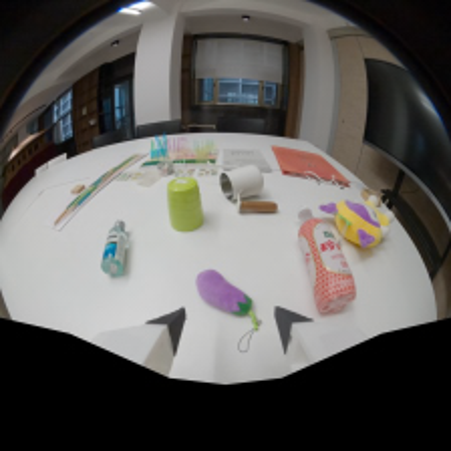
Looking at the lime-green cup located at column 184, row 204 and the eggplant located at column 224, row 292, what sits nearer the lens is the eggplant.
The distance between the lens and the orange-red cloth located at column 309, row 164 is 669 millimetres.
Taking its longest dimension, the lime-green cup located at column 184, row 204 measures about 100 millimetres.
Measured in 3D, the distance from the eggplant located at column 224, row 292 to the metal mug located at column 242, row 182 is 256 millimetres.
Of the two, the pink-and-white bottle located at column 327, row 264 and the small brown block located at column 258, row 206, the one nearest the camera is the pink-and-white bottle.
